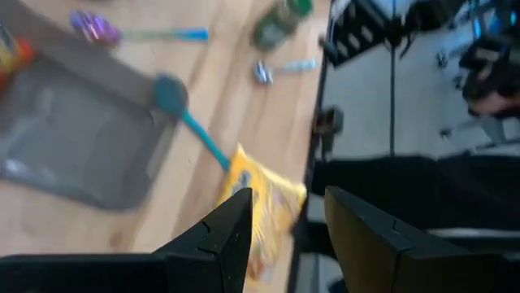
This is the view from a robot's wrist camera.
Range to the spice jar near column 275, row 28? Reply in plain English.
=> Seen from the camera, the spice jar near column 275, row 28 lies at a depth of 40.1 centimeters.
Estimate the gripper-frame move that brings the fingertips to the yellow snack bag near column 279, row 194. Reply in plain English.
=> In gripper coordinates, the offset from the fingertips to the yellow snack bag near column 279, row 194 is 1.3 centimeters right, 13.0 centimeters down and 22.7 centimeters forward.
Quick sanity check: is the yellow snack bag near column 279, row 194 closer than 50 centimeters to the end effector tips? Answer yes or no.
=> Yes.
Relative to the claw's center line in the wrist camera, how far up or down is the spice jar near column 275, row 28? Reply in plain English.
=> Viewed through the wrist-mounted camera, the spice jar near column 275, row 28 is displaced vertically from the gripper's boresight by 9.2 centimeters up.
